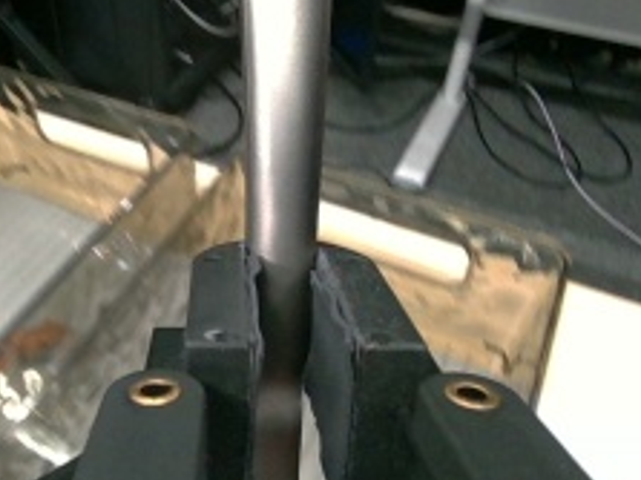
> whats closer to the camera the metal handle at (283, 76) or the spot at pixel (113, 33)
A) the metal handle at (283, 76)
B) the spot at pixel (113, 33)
A) the metal handle at (283, 76)
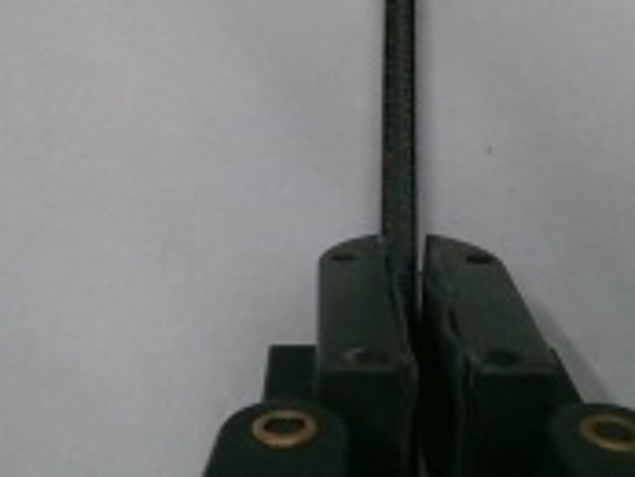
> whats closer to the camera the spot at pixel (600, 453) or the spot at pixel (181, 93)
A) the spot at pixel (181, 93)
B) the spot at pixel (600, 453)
B) the spot at pixel (600, 453)
